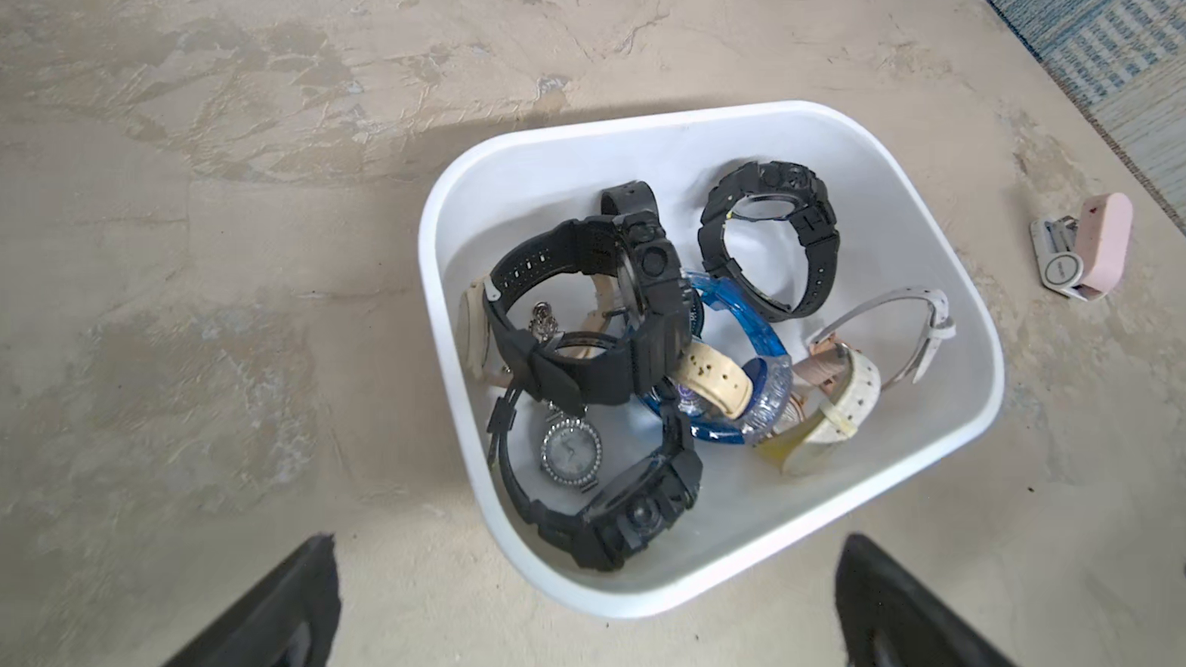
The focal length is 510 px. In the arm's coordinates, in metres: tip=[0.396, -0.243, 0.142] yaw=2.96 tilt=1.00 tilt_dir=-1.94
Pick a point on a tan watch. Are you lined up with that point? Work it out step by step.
Tan watch: pixel (708, 372)
Where the gripper would land if lowered vertically: (536, 560)
Gap right in the image ≈ 0.063 m
Gap up in the image ≈ 0.058 m
Image right, in the arm's axes = (cos(yaw), sin(yaw)) = (cos(2.96), sin(2.96)) = (-0.984, 0.181)
Image up, in the arm's axes = (-sin(yaw), cos(yaw)) = (-0.181, -0.984)
Move = gap right × image right + gap up × image up = 0.063 × (-0.984, 0.181) + 0.058 × (-0.181, -0.984) = (-0.072, -0.046) m
New position = tip + move = (0.396, -0.243) + (-0.072, -0.046) = (0.324, -0.289) m
Distance to move = √((-0.072)² + (-0.046)²) = 0.085 m
Lined up (within 0.02 m)? 0.085 ≥ 0.02, so no
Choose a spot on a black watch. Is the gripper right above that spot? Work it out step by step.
Black watch: pixel (773, 189)
Where the gripper would land if lowered vertically: (536, 560)
Gap right in the image ≈ 0.115 m
Gap up in the image ≈ 0.152 m
Image right, in the arm's axes = (cos(yaw), sin(yaw)) = (cos(2.96), sin(2.96)) = (-0.984, 0.181)
Image up, in the arm's axes = (-sin(yaw), cos(yaw)) = (-0.181, -0.984)
Move = gap right × image right + gap up × image up = 0.115 × (-0.984, 0.181) + 0.152 × (-0.181, -0.984) = (-0.141, -0.129) m
New position = tip + move = (0.396, -0.243) + (-0.141, -0.129) = (0.255, -0.372) m
Distance to move = √((-0.141)² + (-0.129)²) = 0.191 m
Lined up (within 0.02 m)? 0.191 ≥ 0.02, so no
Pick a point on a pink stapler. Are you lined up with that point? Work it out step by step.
Pink stapler: pixel (1080, 249)
Where the gripper would land if lowered vertically: (536, 560)
Gap right in the image ≈ 0.367 m
Gap up in the image ≈ 0.170 m
Image right, in the arm's axes = (cos(yaw), sin(yaw)) = (cos(2.96), sin(2.96)) = (-0.984, 0.181)
Image up, in the arm's axes = (-sin(yaw), cos(yaw)) = (-0.181, -0.984)
Move = gap right × image right + gap up × image up = 0.367 × (-0.984, 0.181) + 0.170 × (-0.181, -0.984) = (-0.392, -0.101) m
New position = tip + move = (0.396, -0.243) + (-0.392, -0.101) = (0.004, -0.344) m
Distance to move = √((-0.392)² + (-0.101)²) = 0.405 m
Lined up (within 0.02 m)? 0.405 ≥ 0.02, so no
